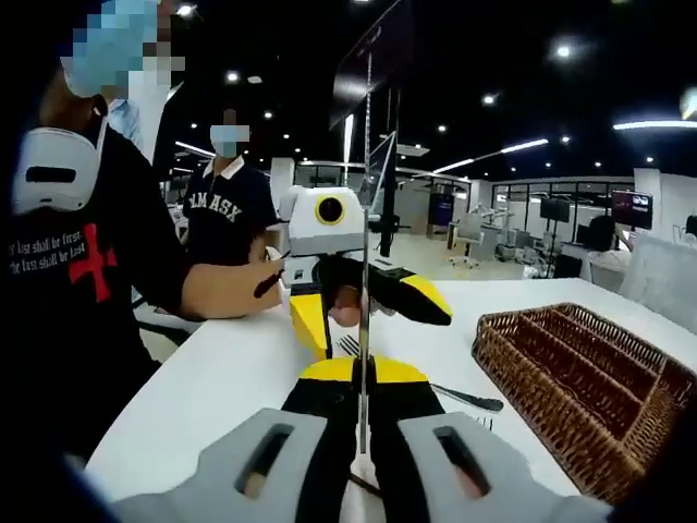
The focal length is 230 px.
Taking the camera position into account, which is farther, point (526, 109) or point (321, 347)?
point (526, 109)

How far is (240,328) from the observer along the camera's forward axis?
0.29 meters

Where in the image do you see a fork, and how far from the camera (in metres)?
(352, 347), 0.272 metres

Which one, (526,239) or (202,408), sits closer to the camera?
(202,408)

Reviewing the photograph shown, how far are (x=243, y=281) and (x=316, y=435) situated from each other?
298 mm

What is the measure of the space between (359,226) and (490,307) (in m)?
0.36

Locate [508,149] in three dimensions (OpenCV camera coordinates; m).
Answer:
(3.165, -2.230, 3.892)

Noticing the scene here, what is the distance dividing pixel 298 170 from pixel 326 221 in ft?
18.43

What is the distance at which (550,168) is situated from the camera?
12.861 ft

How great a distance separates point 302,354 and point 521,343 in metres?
0.30

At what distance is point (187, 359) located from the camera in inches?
7.67

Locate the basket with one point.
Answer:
[594,387]

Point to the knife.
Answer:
(364, 327)

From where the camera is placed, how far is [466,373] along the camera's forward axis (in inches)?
8.87

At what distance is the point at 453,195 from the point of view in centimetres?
516.1

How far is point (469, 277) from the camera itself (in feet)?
10.86

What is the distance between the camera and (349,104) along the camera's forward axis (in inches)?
28.02

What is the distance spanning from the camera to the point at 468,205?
5136mm

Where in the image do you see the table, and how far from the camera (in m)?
[228, 381], 0.182 m

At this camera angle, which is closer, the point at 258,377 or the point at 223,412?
the point at 223,412

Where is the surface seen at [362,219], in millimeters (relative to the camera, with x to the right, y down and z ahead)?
(0, -31, 216)
